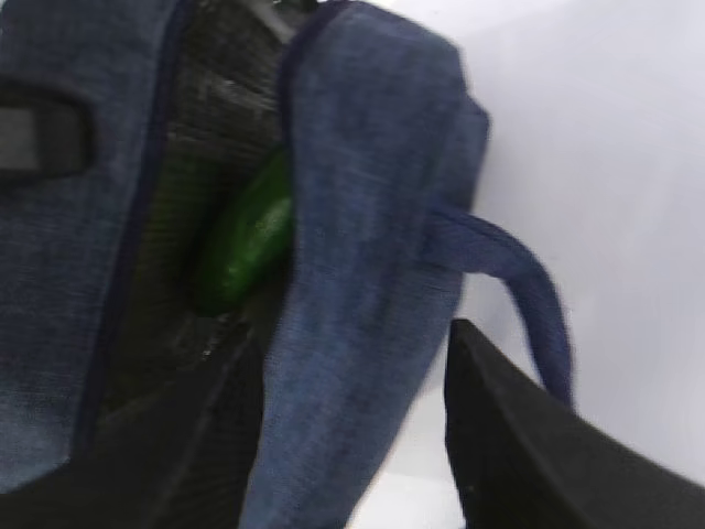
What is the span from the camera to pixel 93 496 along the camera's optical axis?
0.202 feet

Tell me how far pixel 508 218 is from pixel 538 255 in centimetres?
2.6

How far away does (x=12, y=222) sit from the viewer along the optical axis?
0.561 feet

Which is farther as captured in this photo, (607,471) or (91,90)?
(91,90)

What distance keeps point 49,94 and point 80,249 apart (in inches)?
1.97

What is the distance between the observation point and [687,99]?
26.4cm

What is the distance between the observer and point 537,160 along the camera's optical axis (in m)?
0.30

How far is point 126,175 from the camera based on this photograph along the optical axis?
186 millimetres

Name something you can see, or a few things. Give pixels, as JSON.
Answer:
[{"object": "cucumber", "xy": [248, 243]}]

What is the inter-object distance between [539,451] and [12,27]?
0.18m

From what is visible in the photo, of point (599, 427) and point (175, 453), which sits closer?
point (175, 453)

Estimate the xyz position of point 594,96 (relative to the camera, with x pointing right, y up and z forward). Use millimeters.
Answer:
(126, 78, 287)

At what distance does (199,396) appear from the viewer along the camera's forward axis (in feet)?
0.29

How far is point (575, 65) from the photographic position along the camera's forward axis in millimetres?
295

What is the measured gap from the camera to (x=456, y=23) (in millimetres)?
337

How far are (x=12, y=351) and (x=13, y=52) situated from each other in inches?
3.59

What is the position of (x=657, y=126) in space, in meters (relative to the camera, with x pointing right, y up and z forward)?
(0.149, 0.058, 0.269)

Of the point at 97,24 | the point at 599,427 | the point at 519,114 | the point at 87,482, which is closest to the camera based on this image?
the point at 87,482
